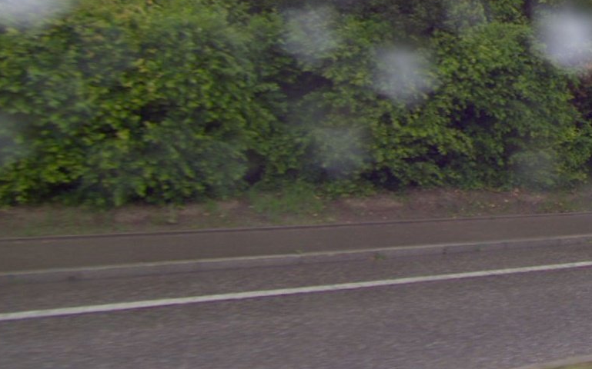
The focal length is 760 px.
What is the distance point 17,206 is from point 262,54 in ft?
12.0

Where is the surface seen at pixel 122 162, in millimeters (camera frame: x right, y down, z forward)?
(-2065, -277, 10061)

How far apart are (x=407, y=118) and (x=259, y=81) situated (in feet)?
7.38

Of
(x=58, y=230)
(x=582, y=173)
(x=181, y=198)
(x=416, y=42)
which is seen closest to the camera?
(x=58, y=230)

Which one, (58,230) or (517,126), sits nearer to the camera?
(58,230)

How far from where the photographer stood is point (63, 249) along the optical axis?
31.4ft

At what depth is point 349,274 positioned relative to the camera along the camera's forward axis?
1146 cm

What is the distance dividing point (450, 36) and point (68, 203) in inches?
230

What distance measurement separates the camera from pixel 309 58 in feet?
36.4

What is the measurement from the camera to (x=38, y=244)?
9.43 meters

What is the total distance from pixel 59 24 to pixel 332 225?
4141 mm

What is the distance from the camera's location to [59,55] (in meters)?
9.76

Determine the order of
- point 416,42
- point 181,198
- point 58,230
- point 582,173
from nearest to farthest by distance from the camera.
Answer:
1. point 58,230
2. point 181,198
3. point 416,42
4. point 582,173

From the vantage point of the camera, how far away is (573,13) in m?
14.0

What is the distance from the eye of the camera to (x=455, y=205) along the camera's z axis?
11468 millimetres

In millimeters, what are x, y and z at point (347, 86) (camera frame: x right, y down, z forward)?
(750, -1362, 10997)

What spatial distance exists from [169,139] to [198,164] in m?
0.54

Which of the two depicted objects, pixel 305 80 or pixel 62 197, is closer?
pixel 62 197

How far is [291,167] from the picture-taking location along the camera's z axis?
459 inches

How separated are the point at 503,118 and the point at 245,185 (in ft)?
13.9

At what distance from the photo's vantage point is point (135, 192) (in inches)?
412

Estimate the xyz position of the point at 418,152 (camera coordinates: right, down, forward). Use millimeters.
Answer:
(1928, -484, 11949)

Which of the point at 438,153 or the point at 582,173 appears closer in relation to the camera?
the point at 438,153
